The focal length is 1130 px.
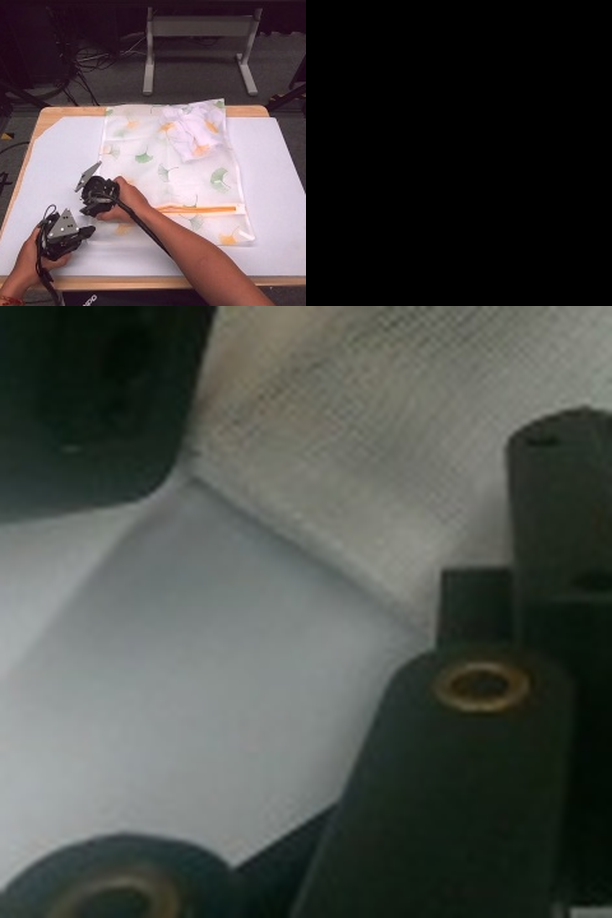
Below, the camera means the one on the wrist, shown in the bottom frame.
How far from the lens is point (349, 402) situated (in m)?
0.126

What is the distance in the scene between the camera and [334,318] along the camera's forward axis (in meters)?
0.130

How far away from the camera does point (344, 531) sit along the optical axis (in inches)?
4.70

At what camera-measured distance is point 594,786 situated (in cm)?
6.8

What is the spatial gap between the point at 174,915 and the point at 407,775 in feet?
0.042

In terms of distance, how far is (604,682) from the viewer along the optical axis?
65mm

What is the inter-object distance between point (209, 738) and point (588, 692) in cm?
5.5

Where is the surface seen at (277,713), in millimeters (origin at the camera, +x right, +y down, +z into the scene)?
(-2, 10, 114)

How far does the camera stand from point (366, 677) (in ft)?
0.370

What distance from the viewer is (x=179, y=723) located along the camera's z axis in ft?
0.379

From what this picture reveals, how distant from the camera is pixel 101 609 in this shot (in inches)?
4.86

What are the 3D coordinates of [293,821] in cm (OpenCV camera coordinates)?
(-0.1, 2.0, 10.9)

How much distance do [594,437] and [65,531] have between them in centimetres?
6.5

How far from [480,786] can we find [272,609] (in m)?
0.065

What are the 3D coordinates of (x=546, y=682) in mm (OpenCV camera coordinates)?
(13, 4, 61)

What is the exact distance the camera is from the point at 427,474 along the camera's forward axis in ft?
0.393
